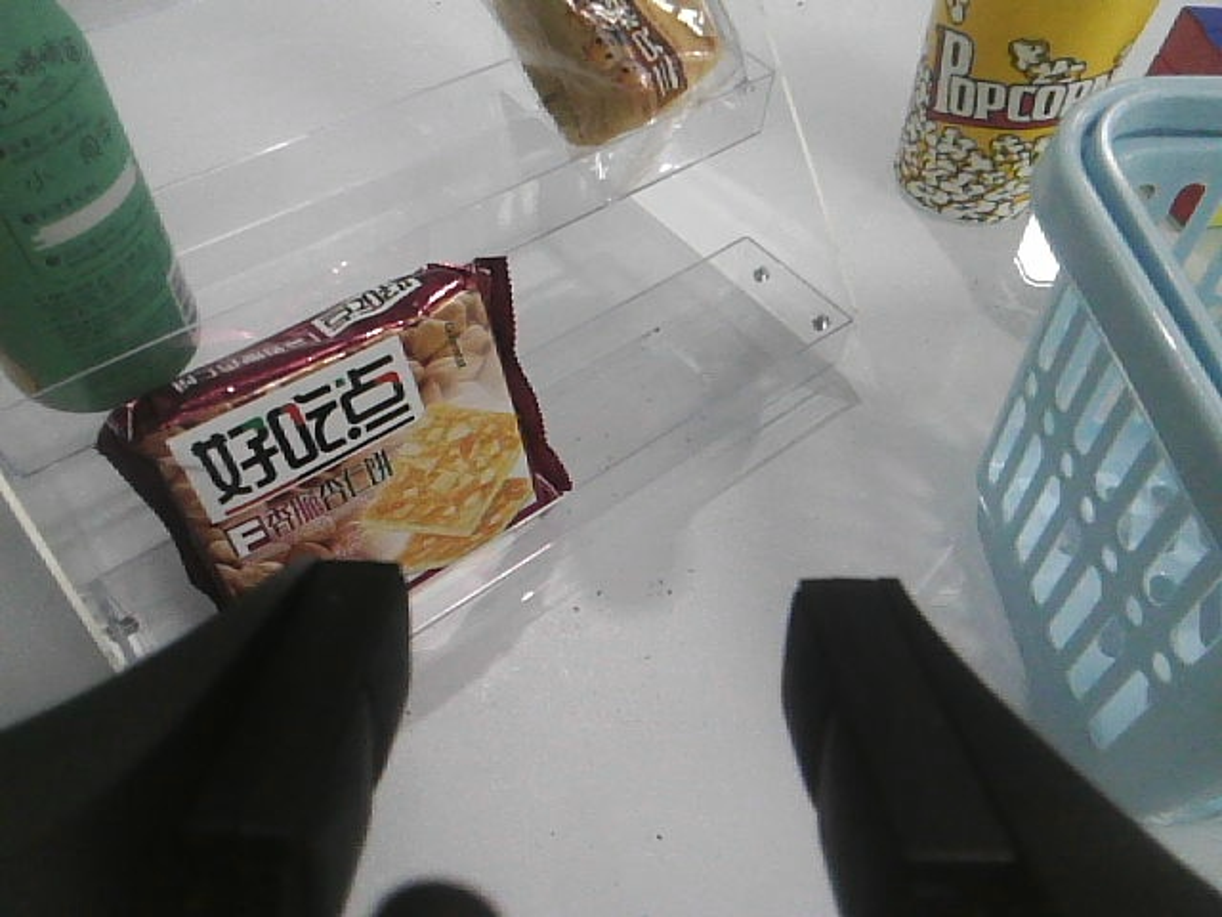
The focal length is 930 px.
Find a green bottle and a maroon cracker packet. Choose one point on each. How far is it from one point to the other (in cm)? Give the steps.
Green bottle: pixel (96, 300), depth ≈ 29.0 cm
Maroon cracker packet: pixel (375, 430), depth ≈ 32.8 cm
Gap across the image ≈ 8.5 cm
Depth gap = 32.8 - 29.0 = 3.8 cm
Straight-line distance = sqrt(gap across the image^2 + depth gap^2) = sqrt(8.5^2 + 3.8^2) = 9.3 cm
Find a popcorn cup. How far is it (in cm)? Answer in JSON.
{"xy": [1007, 65], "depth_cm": 47.7}
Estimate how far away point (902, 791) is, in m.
0.077
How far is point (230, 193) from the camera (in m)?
0.553
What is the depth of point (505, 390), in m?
0.359
